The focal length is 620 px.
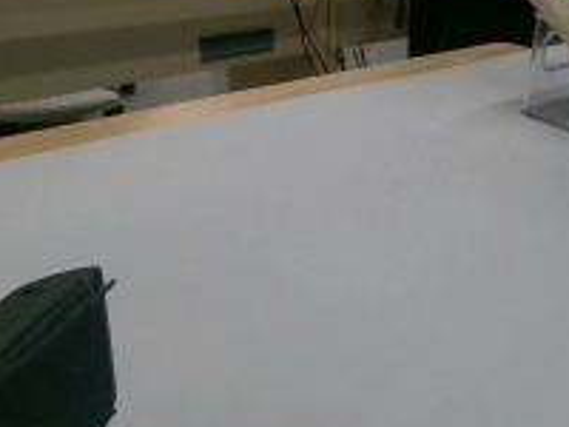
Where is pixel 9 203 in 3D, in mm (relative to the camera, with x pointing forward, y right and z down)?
(345, -147, -5)

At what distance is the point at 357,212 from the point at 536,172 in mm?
124

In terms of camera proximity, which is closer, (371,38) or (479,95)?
(479,95)

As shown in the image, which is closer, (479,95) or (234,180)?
(234,180)

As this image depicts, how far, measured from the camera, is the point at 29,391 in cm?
7.2

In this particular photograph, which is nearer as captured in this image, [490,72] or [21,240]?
[21,240]

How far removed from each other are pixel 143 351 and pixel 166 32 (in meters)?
1.369

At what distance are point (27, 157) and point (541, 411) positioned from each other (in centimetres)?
33.1

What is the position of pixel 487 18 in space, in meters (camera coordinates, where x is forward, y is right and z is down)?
(1.401, 0.464, -0.442)

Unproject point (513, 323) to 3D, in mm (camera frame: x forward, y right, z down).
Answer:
(243, 93, 45)

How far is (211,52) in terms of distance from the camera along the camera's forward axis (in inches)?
62.35

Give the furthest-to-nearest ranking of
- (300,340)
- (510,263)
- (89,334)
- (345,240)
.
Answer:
(345,240), (510,263), (300,340), (89,334)

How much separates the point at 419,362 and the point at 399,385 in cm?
1.5

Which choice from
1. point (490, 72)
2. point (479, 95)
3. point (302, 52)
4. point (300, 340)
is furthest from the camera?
point (302, 52)

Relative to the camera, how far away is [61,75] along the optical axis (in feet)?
4.662

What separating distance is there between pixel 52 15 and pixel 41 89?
6.28 inches

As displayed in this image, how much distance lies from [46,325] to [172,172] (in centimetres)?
30.4

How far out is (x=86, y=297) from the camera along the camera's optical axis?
88 mm

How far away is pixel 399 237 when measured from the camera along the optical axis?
0.306 meters

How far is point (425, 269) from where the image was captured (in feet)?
0.917

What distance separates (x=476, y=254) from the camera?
29.0cm

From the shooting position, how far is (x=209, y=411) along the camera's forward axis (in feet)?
0.682

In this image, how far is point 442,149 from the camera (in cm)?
40.4
